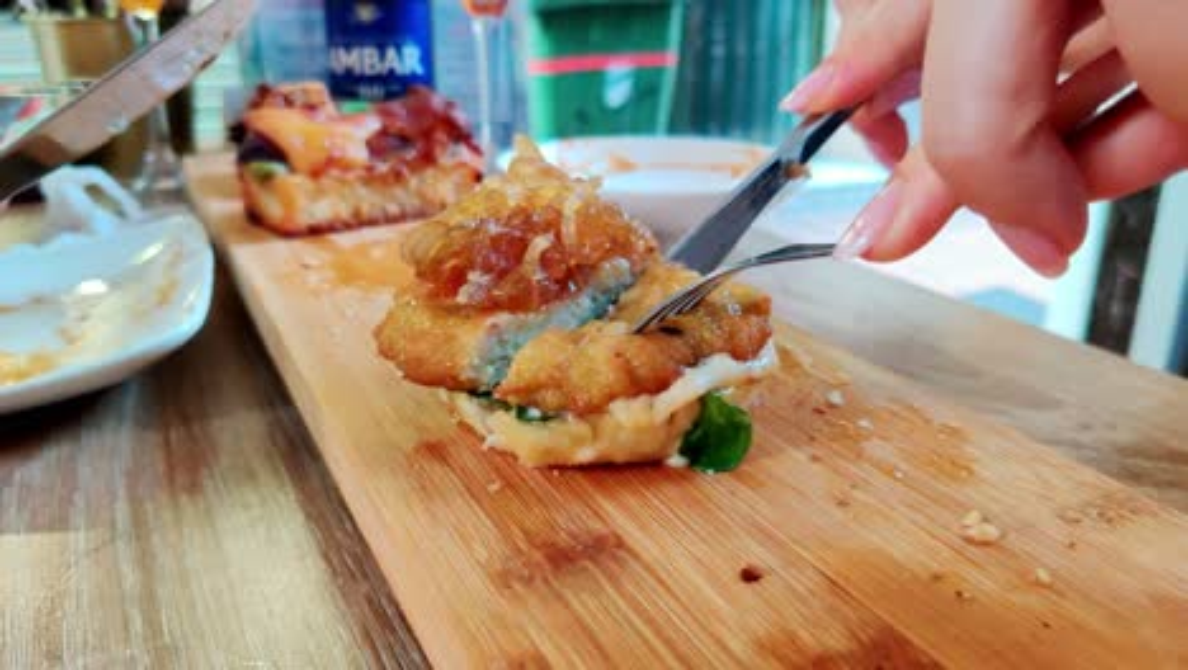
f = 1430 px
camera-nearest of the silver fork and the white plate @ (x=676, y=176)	The silver fork
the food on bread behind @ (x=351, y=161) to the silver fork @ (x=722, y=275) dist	23 cm
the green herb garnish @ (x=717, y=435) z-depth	33 cm
